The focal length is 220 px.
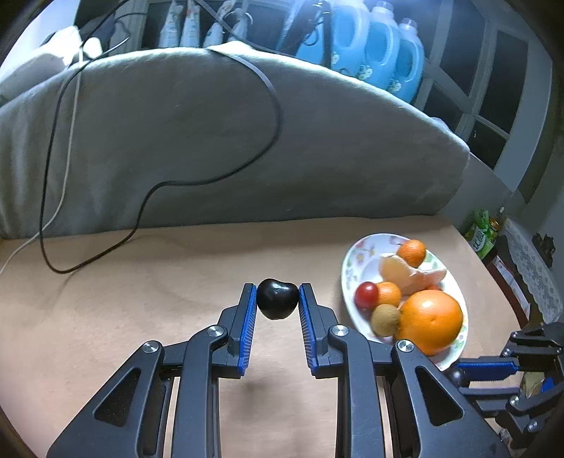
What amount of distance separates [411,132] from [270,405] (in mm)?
339

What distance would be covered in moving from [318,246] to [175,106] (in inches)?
8.51

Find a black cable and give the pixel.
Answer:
[268,88]

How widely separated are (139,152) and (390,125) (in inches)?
10.92

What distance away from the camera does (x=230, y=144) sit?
0.19 metres

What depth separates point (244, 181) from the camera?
0.733 ft

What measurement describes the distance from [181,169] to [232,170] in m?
0.05

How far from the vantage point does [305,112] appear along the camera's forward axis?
184 millimetres

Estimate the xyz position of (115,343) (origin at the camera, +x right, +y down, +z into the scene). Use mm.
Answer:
(-135, 90, 125)

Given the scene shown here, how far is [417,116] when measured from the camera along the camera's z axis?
0.698ft

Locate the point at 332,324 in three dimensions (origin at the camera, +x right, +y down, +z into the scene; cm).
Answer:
(2.4, 3.9, 8.6)

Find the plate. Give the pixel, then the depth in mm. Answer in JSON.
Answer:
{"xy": [353, 268], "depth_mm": 213}

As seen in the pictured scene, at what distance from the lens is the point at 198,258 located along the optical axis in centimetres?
21.0

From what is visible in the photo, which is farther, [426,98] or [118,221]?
[426,98]

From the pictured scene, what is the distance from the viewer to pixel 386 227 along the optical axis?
0.33 m

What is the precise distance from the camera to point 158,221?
0.22m

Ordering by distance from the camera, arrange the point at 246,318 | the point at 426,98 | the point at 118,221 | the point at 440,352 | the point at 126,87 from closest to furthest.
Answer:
the point at 246,318 → the point at 126,87 → the point at 440,352 → the point at 118,221 → the point at 426,98

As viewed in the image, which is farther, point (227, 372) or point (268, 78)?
point (268, 78)

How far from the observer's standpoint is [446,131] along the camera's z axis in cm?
24.8
